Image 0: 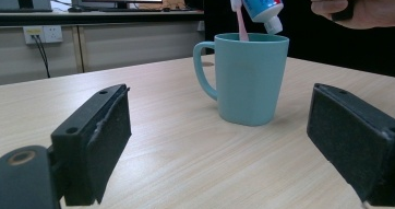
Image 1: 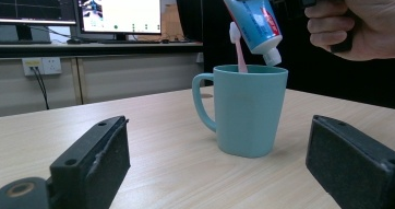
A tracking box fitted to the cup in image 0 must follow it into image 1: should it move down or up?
down
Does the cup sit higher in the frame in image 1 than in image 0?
no
